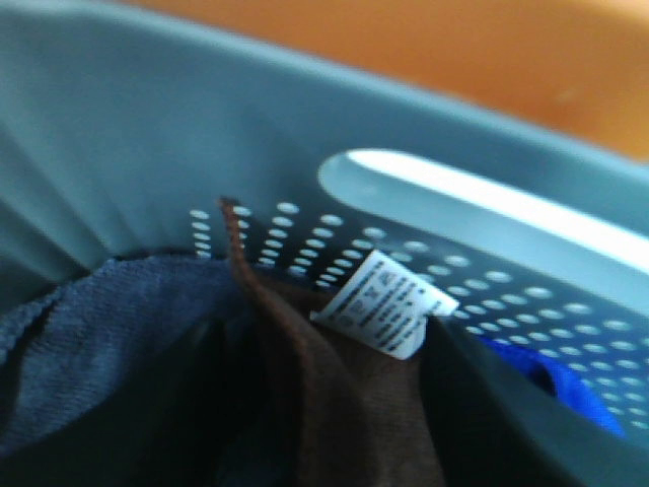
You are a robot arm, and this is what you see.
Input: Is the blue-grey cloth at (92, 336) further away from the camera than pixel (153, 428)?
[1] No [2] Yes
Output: 2
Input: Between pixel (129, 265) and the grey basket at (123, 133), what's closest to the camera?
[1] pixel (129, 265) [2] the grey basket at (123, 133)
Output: 2
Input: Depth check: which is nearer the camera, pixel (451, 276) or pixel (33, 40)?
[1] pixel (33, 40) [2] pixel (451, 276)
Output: 1
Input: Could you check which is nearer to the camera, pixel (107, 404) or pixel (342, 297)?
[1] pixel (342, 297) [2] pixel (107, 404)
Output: 2
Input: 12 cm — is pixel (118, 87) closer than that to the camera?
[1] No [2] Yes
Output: 2
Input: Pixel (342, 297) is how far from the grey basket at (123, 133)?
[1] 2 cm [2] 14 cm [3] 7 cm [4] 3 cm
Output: 3
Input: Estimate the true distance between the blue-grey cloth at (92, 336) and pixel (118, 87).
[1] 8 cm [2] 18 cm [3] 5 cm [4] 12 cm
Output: 1
